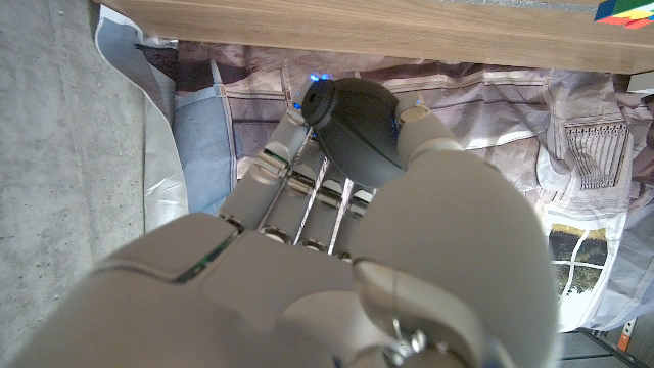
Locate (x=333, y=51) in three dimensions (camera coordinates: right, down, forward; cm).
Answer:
(0.6, -32.0, 56.3)

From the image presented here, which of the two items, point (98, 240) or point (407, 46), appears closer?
point (98, 240)

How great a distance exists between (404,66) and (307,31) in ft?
0.87

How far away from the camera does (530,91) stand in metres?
0.66

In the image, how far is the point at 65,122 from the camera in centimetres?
36.8

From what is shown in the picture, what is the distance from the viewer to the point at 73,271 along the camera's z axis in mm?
384

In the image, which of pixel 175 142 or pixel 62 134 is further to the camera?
pixel 175 142

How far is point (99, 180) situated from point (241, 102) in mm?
320

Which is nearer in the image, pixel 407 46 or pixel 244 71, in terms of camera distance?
pixel 407 46

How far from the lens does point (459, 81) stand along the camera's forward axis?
623 mm

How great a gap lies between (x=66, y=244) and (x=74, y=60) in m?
0.28

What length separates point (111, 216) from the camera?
462mm

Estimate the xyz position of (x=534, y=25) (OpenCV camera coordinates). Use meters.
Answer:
(0.365, -0.276, 0.408)

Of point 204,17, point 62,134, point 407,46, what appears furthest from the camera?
point 407,46

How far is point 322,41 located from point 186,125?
14.29 inches

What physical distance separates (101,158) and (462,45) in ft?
2.52

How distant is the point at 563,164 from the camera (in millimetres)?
668

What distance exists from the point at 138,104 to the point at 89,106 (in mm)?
125

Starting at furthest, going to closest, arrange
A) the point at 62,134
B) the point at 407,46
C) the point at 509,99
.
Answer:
1. the point at 509,99
2. the point at 407,46
3. the point at 62,134

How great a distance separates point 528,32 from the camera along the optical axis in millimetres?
435

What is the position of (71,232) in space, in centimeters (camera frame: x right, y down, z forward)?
(-43.3, 6.3, 38.0)

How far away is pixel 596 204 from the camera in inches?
26.90

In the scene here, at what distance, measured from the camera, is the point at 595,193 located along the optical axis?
0.68 metres
